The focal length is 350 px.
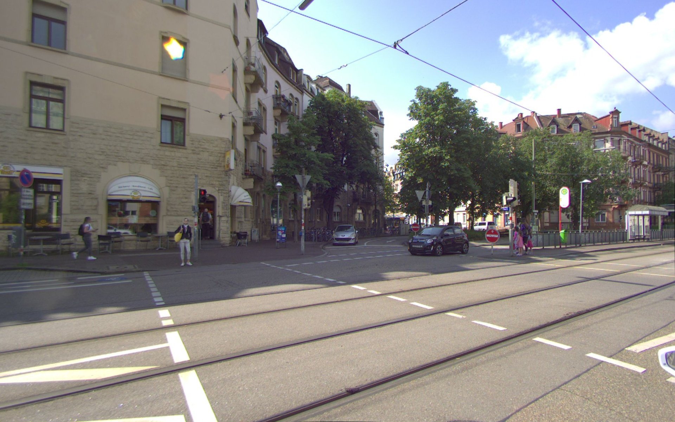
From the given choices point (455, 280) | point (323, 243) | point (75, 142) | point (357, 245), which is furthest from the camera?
point (323, 243)

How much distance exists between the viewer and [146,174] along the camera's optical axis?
1715 centimetres

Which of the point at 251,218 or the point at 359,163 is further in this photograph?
the point at 359,163

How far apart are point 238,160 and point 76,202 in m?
9.52

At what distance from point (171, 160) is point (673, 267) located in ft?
69.5

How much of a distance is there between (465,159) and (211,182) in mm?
22745

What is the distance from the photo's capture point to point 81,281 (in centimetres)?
913

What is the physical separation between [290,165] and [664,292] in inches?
812

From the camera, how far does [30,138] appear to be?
14659 mm

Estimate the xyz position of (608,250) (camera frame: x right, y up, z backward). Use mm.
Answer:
(14058, -1876, -18126)

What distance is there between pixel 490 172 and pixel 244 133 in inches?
864

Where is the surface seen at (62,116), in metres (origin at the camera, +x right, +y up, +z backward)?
(-12.27, 4.11, -15.27)

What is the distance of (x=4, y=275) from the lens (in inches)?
398

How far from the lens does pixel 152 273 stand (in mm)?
10407

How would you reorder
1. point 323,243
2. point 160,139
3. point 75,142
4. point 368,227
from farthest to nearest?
1. point 368,227
2. point 323,243
3. point 160,139
4. point 75,142

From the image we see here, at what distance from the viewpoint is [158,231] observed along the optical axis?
686 inches

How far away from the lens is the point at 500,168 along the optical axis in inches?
1305

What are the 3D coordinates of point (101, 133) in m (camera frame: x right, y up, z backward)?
(-11.09, 3.58, -16.11)

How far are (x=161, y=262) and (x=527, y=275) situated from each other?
12.4 meters

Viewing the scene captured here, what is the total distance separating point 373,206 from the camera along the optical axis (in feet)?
151

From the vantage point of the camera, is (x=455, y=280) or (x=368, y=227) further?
(x=368, y=227)

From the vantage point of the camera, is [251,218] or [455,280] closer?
[455,280]

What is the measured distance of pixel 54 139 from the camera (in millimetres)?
15090
